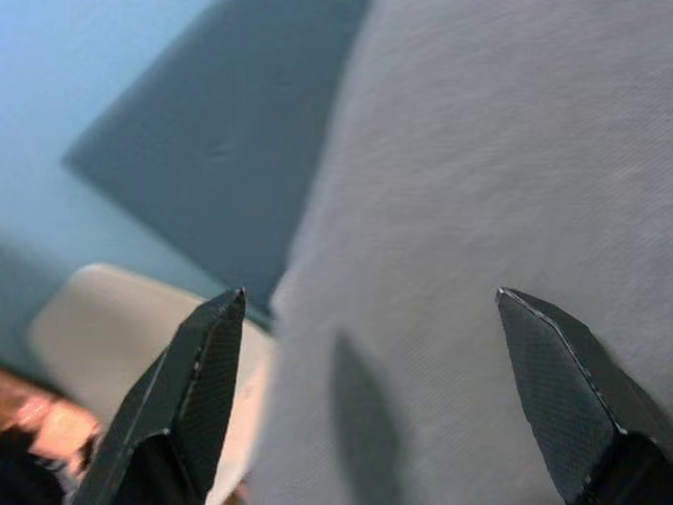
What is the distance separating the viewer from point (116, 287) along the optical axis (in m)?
0.863

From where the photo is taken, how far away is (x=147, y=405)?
0.233 feet

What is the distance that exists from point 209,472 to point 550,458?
0.065 metres

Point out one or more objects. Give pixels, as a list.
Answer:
- grey fabric [494,189]

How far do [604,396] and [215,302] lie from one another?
0.083m

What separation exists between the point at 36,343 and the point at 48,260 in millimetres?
177

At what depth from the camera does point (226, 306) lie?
0.100m

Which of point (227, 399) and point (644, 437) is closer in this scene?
point (644, 437)

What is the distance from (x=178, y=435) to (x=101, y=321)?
92.5 cm

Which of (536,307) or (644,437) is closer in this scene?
(644,437)

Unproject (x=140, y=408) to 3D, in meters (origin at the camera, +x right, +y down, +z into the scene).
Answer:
(-0.033, 0.027, 0.071)

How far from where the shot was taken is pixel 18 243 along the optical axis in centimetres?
84.6

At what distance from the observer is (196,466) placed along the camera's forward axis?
0.243 ft

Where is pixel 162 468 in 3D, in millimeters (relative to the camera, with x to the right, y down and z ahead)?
(-28, 36, 68)

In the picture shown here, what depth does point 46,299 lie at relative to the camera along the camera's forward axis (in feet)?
2.875

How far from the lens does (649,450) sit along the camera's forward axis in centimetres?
6.7

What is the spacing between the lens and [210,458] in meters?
0.081
